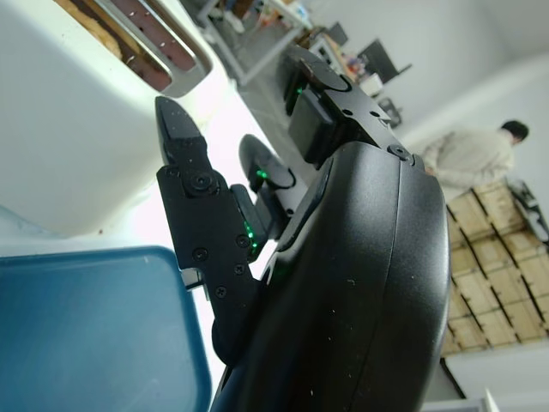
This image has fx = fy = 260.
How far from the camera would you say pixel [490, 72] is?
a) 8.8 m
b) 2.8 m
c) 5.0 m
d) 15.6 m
b)
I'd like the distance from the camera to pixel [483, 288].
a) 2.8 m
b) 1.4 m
a)
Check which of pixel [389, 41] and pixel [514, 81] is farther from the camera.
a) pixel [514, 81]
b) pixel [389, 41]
b)
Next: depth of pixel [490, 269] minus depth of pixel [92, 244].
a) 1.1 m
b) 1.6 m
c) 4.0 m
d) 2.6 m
d)
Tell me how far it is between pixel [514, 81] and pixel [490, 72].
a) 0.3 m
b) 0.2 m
a)
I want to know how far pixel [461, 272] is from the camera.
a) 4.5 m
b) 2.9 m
b)
